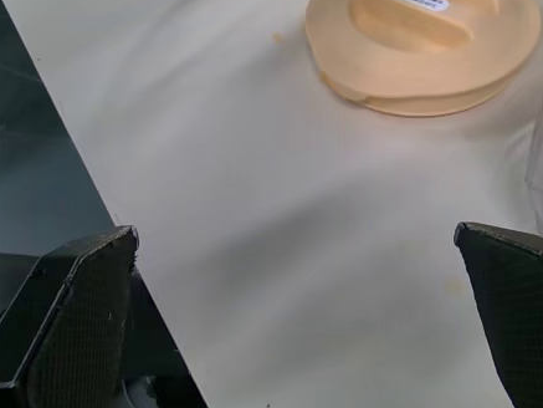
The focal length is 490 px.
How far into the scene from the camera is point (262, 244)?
23.6 centimetres

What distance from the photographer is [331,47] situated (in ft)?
0.92

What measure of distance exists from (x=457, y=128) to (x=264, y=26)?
14.4 cm

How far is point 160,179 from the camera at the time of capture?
0.874 ft

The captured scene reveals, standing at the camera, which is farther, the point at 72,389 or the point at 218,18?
the point at 218,18

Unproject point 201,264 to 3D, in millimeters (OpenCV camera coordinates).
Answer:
(-33, 29, 235)

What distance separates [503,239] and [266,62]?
24.3 centimetres

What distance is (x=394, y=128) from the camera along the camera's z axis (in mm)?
266

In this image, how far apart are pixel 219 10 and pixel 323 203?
177 millimetres

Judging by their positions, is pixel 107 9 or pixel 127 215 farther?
pixel 107 9

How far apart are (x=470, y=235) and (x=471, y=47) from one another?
0.20 metres

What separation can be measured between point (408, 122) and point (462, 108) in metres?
0.03

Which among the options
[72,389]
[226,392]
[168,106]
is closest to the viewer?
[72,389]

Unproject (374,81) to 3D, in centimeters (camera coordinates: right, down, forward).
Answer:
(5.5, -6.5, 26.2)

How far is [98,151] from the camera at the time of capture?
0.28 meters

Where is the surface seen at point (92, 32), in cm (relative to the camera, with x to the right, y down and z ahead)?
(-12.7, -12.1, 34.5)

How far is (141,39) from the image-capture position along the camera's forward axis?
0.33m

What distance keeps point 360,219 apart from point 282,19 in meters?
0.16

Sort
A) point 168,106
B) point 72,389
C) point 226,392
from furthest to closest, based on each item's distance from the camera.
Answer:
point 168,106 → point 226,392 → point 72,389

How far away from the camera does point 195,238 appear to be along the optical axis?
243 millimetres

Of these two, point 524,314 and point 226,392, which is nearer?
point 524,314

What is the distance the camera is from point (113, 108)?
0.30 m

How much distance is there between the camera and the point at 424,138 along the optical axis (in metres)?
0.26
